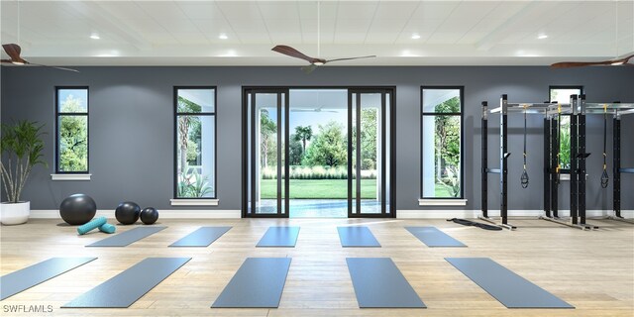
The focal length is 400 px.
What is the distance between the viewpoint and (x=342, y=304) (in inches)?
107

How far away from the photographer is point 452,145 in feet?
22.2

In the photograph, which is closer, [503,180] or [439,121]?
[503,180]

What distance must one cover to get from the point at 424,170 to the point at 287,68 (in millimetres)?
2882

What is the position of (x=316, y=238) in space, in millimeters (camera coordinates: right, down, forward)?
(-6, 994, 4965)

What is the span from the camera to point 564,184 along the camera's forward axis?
665 cm

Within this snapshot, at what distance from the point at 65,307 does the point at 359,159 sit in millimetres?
4833

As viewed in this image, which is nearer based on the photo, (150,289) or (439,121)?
(150,289)

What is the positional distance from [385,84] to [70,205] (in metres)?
5.15

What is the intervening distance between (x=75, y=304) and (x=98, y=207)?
4.45 meters

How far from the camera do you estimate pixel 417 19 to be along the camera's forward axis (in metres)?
5.00

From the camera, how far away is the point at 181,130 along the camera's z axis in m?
6.80

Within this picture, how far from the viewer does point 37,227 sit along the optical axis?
574cm

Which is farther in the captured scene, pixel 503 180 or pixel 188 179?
pixel 188 179

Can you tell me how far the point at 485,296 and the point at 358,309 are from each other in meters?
0.97

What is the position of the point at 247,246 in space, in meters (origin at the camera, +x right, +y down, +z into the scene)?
(-0.79, 1.00, 4.53)

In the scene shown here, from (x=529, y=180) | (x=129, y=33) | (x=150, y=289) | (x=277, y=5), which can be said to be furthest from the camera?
(x=529, y=180)

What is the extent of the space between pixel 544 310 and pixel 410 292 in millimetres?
859

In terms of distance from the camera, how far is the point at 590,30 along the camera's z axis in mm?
5340

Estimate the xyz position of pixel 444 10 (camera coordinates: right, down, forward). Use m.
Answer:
(1.50, -1.74, 4.68)

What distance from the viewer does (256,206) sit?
22.2 ft

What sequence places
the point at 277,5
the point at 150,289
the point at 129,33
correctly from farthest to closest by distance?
the point at 129,33
the point at 277,5
the point at 150,289

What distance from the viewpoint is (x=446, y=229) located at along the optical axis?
561 centimetres
